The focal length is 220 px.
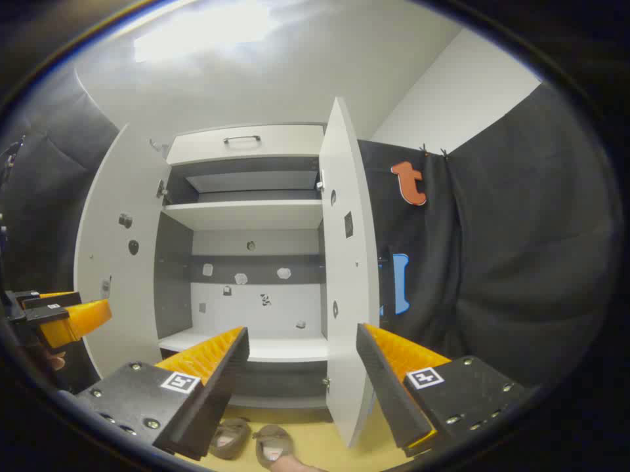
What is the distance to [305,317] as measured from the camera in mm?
702

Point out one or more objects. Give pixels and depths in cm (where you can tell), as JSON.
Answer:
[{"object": "white shoe cabinet", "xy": [245, 212], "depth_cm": 58.6}, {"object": "yellow floor", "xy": [331, 445]}]

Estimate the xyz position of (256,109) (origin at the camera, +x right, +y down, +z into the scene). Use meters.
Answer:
(-0.528, -1.385, 1.624)

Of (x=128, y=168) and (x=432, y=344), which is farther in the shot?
(x=432, y=344)

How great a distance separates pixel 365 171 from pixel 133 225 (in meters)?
0.939

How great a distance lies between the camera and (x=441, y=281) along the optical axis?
85.3 cm

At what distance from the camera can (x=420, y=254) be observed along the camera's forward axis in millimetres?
889

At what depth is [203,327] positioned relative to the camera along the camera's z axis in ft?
2.114

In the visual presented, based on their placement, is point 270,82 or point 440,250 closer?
point 440,250

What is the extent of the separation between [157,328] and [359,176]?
63.7 centimetres

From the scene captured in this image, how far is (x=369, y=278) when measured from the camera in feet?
0.764

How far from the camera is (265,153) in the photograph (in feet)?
1.792

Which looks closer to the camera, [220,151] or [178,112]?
[220,151]

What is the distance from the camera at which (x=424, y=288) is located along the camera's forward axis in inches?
33.61

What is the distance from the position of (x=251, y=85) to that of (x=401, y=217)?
1.698 meters

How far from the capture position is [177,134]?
52.4 cm

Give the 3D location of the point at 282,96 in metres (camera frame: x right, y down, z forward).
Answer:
(-0.263, -1.447, 1.493)

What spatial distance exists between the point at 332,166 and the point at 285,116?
6.035 feet
